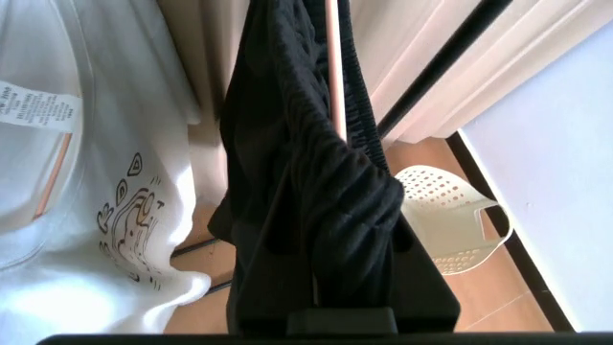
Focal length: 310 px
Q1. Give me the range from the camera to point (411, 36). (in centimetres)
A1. 66cm

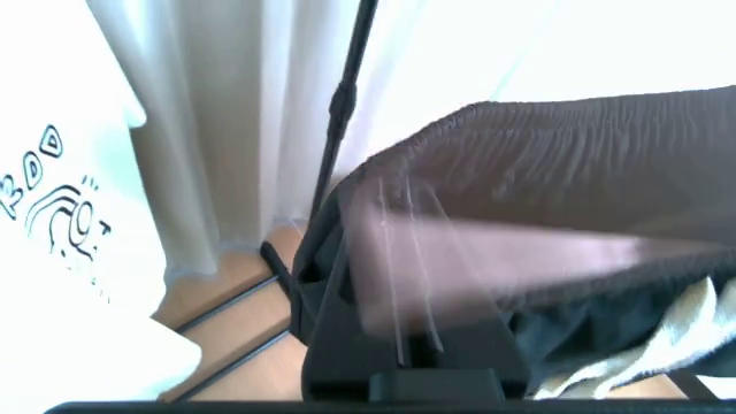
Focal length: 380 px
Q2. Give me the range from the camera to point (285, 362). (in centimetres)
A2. 110cm

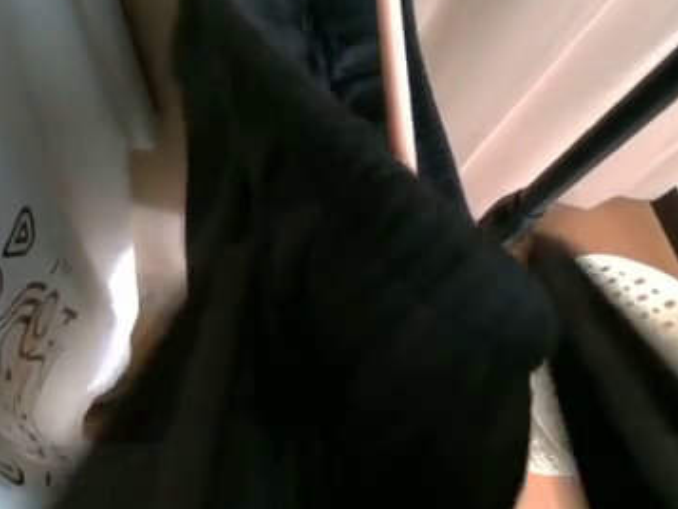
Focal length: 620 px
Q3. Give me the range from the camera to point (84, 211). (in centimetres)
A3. 48cm

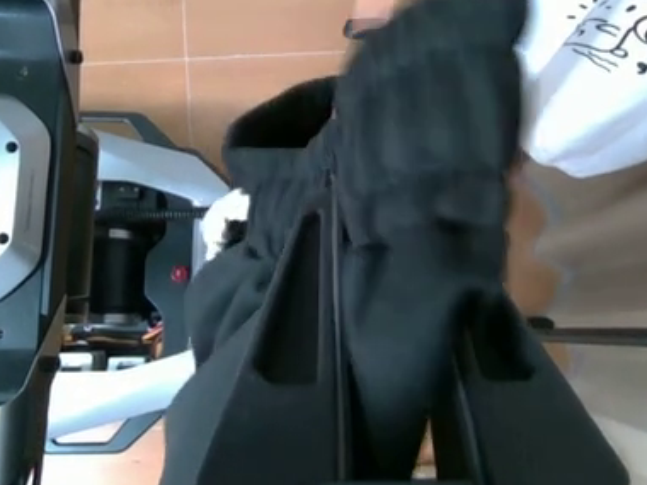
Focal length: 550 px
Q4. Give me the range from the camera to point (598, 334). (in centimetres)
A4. 95cm

